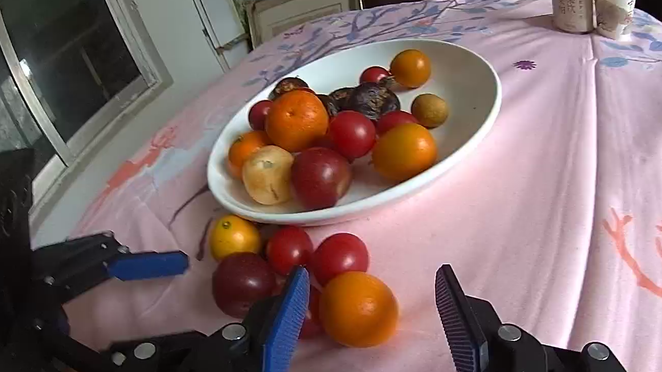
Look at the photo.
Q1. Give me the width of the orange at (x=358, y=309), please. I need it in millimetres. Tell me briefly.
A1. 37 mm or so.

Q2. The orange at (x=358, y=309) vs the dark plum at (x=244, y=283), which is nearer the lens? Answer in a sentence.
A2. The orange is nearer the lens.

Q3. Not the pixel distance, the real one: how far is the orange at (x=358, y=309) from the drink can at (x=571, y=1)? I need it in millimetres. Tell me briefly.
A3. Around 458 mm.

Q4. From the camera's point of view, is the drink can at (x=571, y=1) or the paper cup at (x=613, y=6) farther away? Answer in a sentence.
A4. The drink can is deeper.

